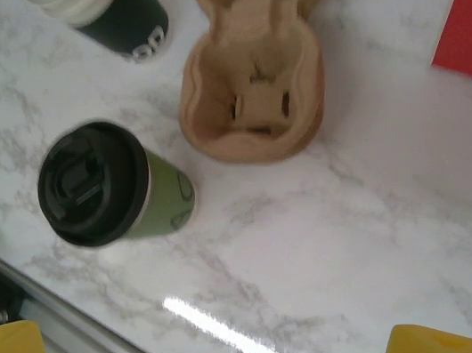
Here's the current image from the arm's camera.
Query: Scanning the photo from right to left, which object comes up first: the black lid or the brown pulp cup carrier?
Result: The brown pulp cup carrier
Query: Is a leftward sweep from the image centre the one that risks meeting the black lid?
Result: Yes
